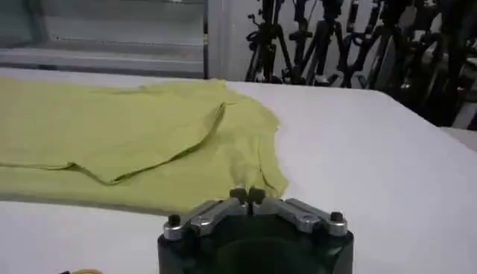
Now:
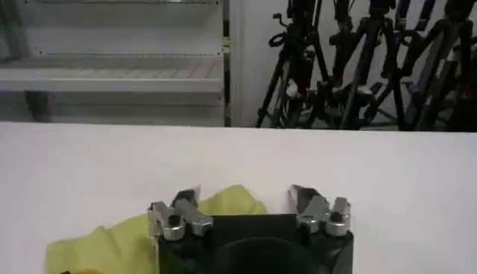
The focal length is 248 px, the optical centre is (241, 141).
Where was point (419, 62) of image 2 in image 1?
[368, 59]
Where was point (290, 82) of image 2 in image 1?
[261, 69]
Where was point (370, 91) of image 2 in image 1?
[327, 81]
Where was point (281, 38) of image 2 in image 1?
[255, 34]
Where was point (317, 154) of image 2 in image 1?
[241, 92]
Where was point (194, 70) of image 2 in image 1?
[183, 56]
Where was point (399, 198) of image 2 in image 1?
[270, 106]
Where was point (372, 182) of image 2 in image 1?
[262, 101]
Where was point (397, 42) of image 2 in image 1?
[348, 42]
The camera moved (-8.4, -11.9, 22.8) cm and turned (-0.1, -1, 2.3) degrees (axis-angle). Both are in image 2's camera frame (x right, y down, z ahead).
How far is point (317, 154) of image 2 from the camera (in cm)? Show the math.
Same point in image 1: (241, 92)
Lens distortion: small
Corrected for the turn = (241, 92) rotated by (0.1, 1, -2.3) degrees = (243, 91)
Disparity in x = 243 - 317 = -74 px
Pixels from centre = 243 - 241 = 2 px
Depth = (focal length * move right - pixels from centre * move ahead) / disparity = (248 * (-8.4) - 2 * 22.8) / (-74) = (-2083.2 - 45.6) / (-74) = -2128.8 / (-74) = 28.8 cm
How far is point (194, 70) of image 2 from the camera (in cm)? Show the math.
Same point in image 1: (183, 56)
Lens distortion: small
Corrected for the turn = (183, 56) rotated by (0.1, 1, -2.3) degrees = (184, 58)
Disparity in y = 58 - 70 = -12 px
Pixels from centre = 58 - 141 = -83 px
Depth = (focal length * move down - pixels from centre * move ahead) / disparity = (248 * (-11.9) - (-83) * 22.8) / (-12) = (-2951.2 - (-1892.4)) / (-12) = -1058.8 / (-12) = 88.2 cm
